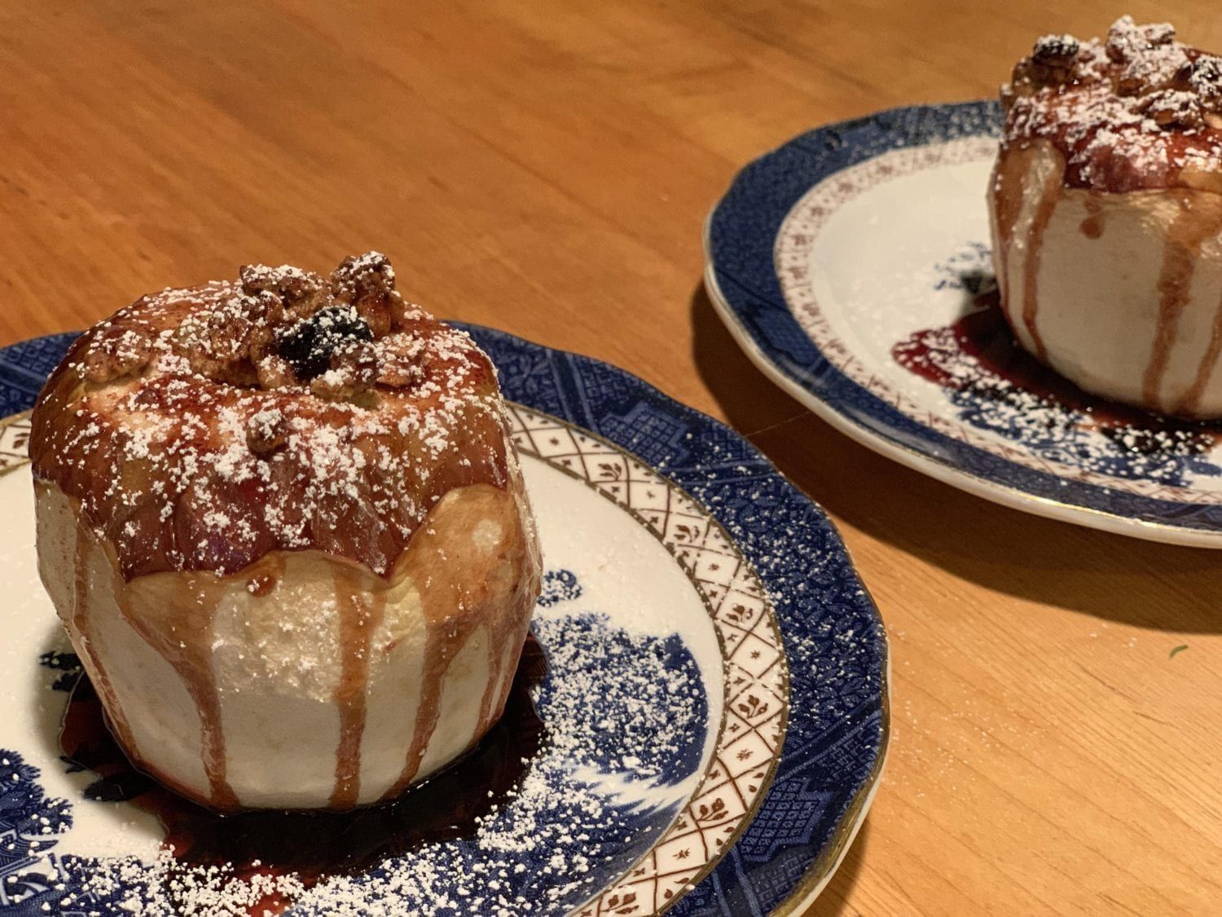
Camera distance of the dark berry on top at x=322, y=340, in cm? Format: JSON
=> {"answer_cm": 31.1}
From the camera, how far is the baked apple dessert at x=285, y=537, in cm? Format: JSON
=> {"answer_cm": 30.0}
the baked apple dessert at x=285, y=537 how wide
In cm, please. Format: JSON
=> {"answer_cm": 8.4}
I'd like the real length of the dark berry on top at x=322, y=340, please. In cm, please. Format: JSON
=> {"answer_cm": 1.4}
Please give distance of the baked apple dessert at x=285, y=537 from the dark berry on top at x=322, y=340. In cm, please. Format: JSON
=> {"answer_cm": 3.2}
